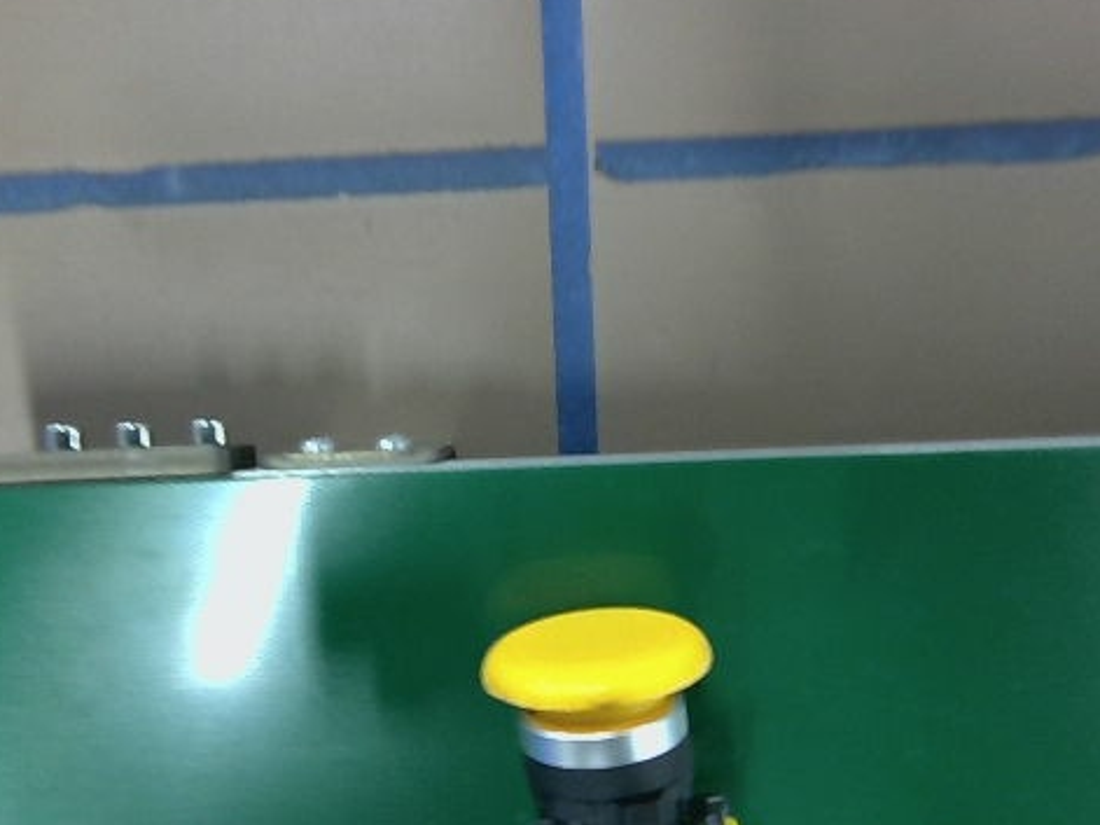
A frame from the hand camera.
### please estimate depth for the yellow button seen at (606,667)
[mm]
191mm

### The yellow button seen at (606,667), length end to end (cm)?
4.2cm

